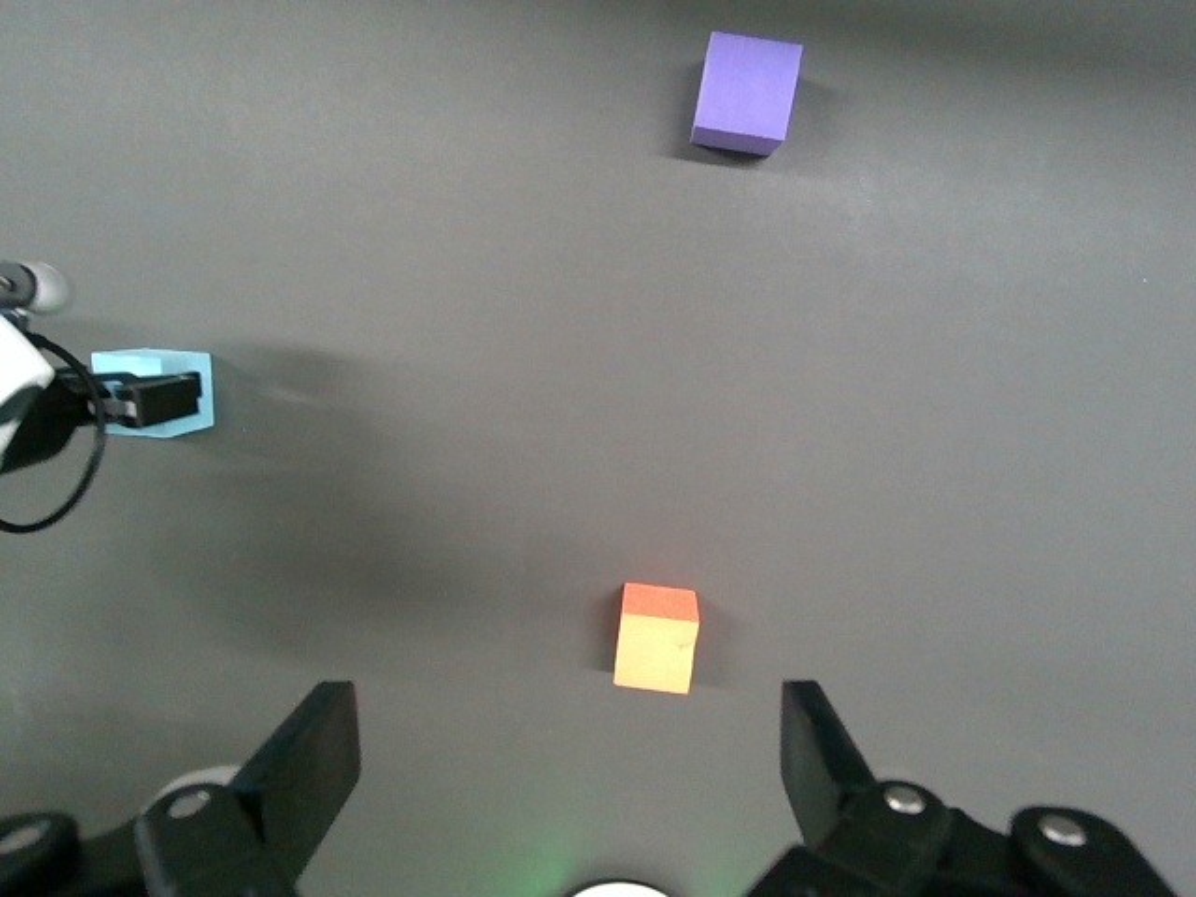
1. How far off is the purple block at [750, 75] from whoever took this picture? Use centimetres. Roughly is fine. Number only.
47
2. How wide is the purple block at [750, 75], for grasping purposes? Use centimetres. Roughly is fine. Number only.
6
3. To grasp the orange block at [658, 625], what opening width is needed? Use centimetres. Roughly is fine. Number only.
6
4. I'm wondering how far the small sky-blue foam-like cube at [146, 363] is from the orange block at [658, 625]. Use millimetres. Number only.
441
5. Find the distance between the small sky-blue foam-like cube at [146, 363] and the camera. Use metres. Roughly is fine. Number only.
0.55
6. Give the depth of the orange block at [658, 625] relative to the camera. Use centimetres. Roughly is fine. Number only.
56
